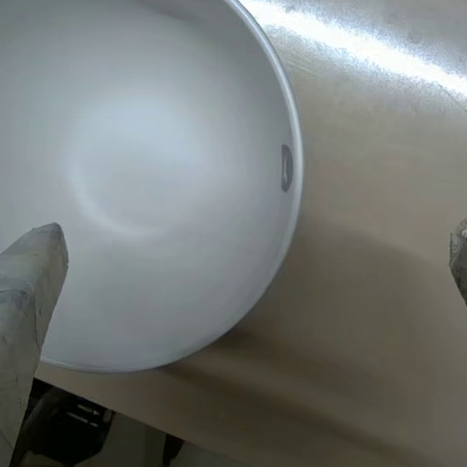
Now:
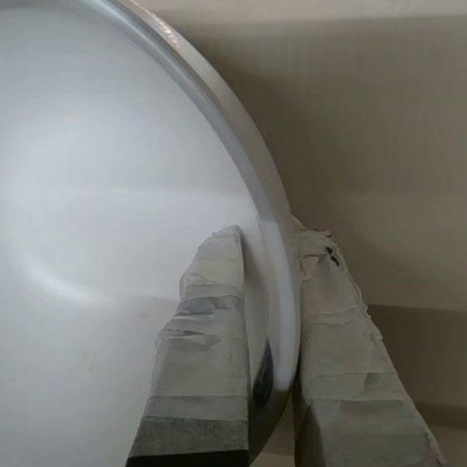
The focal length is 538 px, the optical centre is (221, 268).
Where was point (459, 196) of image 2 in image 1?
[361, 199]
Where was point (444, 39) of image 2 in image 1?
[381, 100]
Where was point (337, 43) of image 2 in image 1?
[321, 77]
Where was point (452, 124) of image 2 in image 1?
[370, 152]
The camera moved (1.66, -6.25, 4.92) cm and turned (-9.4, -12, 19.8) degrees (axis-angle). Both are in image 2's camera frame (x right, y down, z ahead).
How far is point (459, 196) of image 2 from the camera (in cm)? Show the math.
Same point in image 1: (361, 199)
Lens distortion: small
Without the rotation = (361, 199) rotated by (9.4, 12, -19.8) degrees = (444, 28)
Disparity in y = 28 − 196 = -168 px
Pixels from centre = 28 − 268 = -240 px
Depth = (focal length × move down − pixels from centre × move ahead) / disparity = (538 × (-6.25) − (-240) × 4.92) / (-168) = (-3362.5 − (-1180.8)) / (-168) = -2181.7 / (-168) = 13.0 cm
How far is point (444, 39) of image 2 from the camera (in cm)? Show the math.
Same point in image 1: (381, 100)
Lens distortion: small
Without the rotation = (381, 100) rotated by (9.4, 12, -19.8) degrees = (433, -95)
Disparity in y = -95 − 39 = -134 px
Pixels from centre = -95 − 268 = -363 px
Depth = (focal length × move down − pixels from centre × move ahead) / disparity = (538 × (-6.25) − (-363) × 4.92) / (-134) = (-3362.5 − (-1785.96)) / (-134) = -1576.54 / (-134) = 11.8 cm
